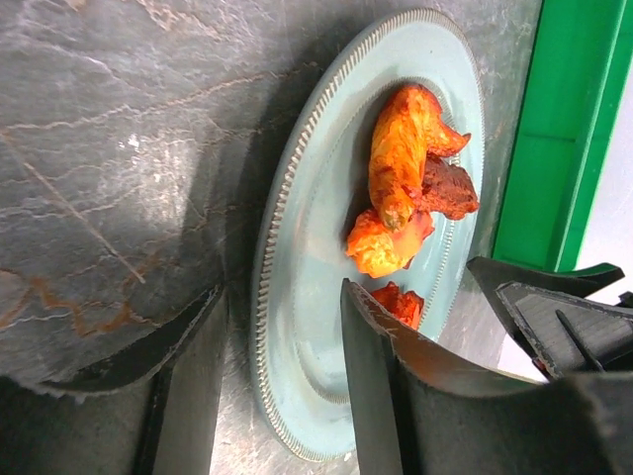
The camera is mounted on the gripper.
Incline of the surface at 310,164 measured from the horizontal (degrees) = 15°
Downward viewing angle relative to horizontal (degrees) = 34°
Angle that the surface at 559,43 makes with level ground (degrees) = 81°
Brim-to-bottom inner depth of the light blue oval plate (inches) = 0.6 in
